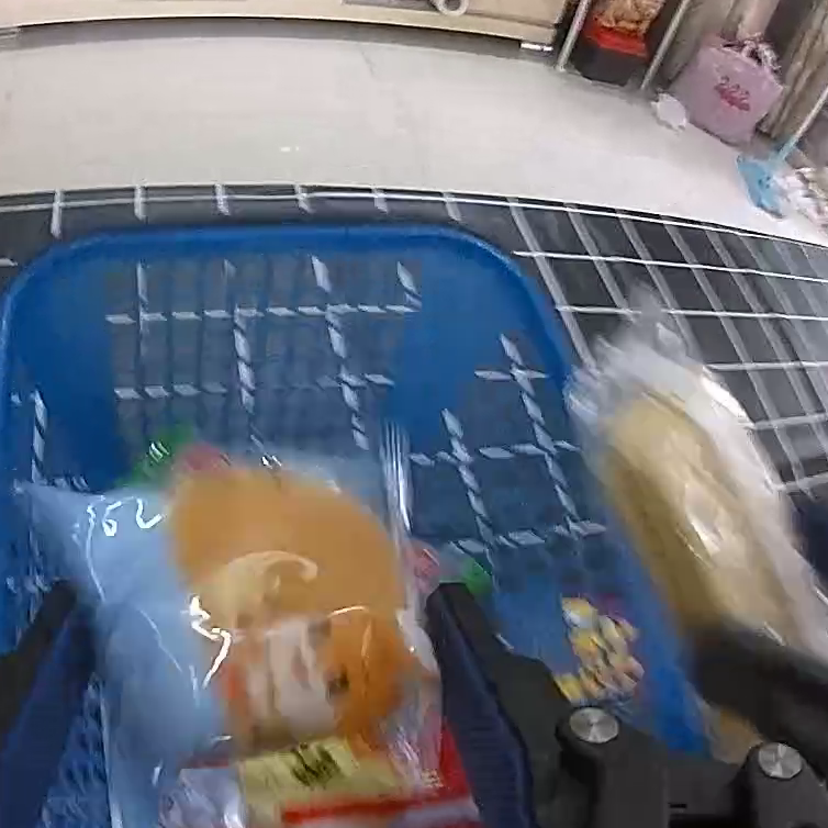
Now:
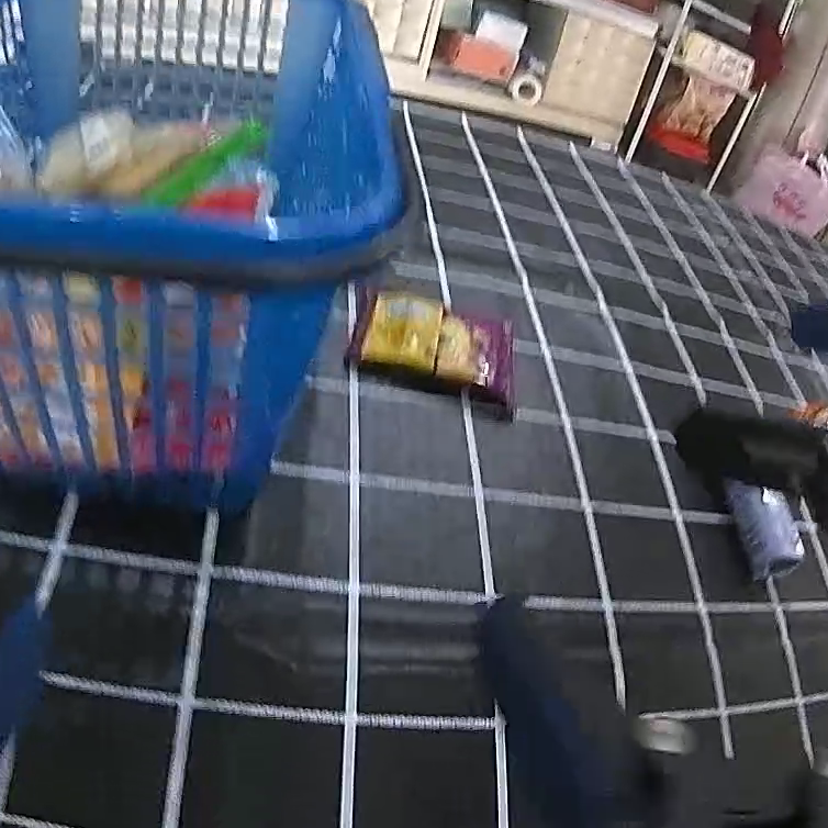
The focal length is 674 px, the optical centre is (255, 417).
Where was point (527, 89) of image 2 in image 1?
[453, 0]
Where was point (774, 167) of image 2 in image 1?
[715, 59]
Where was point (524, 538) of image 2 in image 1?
hidden
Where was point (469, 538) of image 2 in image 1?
out of view
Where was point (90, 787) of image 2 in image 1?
out of view
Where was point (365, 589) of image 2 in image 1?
out of view
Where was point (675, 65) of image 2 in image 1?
out of view
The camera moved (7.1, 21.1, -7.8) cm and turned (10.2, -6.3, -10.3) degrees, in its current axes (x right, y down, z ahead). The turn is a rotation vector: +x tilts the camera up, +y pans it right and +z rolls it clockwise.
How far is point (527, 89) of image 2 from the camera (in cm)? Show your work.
Same point in image 1: (453, 0)
Lens distortion: too large to triangulate
Depth ≈ 150.3 cm
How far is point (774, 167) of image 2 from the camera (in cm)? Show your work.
Same point in image 1: (715, 59)
Lens distortion: too large to triangulate
Depth ≈ 134.6 cm
